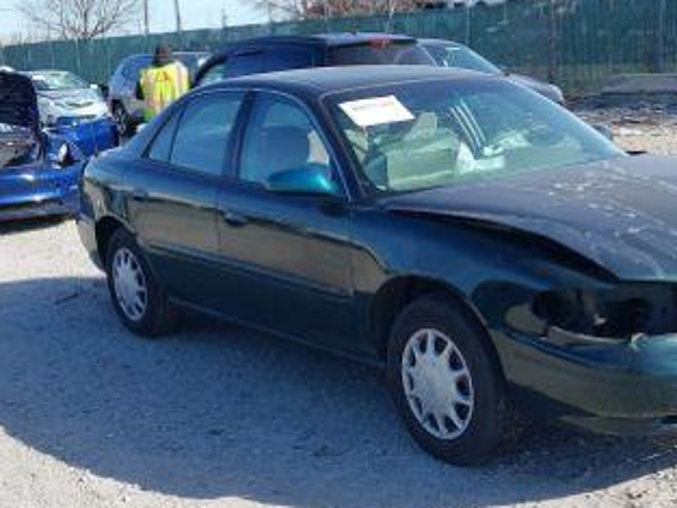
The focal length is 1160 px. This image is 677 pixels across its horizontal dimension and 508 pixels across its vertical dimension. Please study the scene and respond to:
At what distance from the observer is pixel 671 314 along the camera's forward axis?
4.08 m

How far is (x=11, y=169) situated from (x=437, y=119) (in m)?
6.86

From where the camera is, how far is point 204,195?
6.09 metres

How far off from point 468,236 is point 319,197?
937mm

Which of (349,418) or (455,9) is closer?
(349,418)

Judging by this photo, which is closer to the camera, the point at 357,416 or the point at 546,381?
the point at 546,381

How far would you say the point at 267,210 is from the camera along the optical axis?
558cm

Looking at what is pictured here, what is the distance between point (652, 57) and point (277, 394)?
18.7m

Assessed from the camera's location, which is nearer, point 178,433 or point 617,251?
point 617,251

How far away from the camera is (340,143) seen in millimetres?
5232

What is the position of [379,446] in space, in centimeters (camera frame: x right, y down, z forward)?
(18, 82, 491)

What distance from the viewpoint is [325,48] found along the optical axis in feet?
34.6

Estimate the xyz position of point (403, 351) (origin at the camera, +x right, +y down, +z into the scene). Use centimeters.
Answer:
(26, 40, 471)

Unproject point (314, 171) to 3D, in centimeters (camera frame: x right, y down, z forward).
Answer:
(-10, -36, 512)

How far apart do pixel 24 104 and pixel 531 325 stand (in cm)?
939

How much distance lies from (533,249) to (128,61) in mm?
19770

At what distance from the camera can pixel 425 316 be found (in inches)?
180

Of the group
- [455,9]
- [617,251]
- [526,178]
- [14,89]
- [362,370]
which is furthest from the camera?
[455,9]

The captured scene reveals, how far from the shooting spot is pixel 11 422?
5615mm

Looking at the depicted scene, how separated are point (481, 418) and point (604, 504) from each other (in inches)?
22.1

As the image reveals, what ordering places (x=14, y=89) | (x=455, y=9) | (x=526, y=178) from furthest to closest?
(x=455, y=9), (x=14, y=89), (x=526, y=178)

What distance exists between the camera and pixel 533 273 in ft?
13.6

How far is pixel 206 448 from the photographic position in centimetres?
505
